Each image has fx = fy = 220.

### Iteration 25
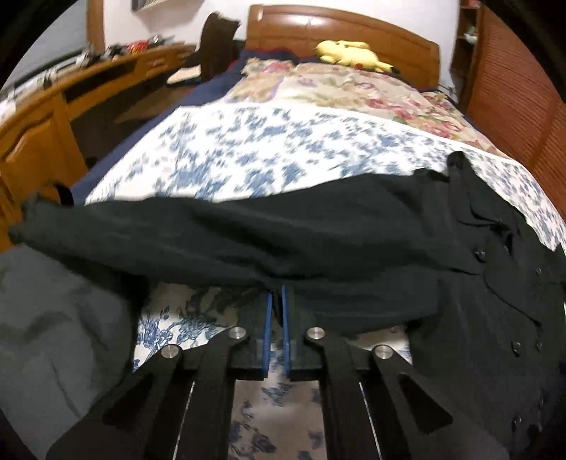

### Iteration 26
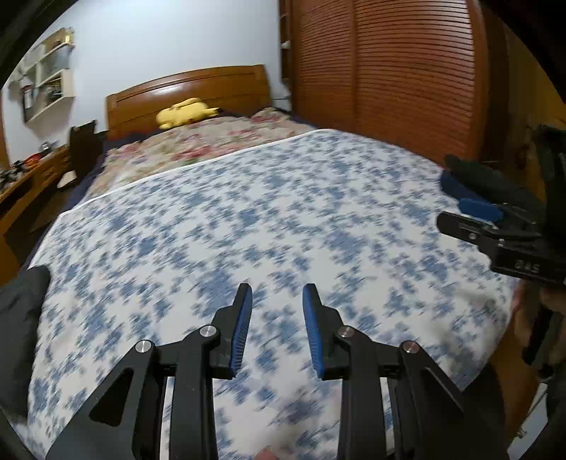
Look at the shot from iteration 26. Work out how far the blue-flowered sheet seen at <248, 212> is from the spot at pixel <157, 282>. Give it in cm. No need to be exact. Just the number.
24

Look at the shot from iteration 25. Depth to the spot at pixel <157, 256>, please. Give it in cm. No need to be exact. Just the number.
12

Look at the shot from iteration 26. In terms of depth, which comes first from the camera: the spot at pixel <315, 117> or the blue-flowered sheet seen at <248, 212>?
blue-flowered sheet seen at <248, 212>

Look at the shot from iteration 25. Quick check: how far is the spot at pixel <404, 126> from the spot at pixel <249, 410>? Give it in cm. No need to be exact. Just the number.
64

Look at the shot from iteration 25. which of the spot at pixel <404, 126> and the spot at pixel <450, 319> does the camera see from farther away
spot at pixel <404, 126>

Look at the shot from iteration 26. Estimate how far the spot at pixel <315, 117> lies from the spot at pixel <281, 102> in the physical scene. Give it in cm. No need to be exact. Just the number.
72

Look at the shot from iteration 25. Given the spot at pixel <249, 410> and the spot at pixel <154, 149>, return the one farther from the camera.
spot at pixel <154, 149>

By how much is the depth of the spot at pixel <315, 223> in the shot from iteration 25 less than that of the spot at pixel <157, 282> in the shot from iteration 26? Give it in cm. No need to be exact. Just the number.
16

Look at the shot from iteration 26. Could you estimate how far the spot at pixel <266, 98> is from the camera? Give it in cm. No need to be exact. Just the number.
167

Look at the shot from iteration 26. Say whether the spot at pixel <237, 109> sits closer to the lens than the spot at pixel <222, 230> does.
Nope.

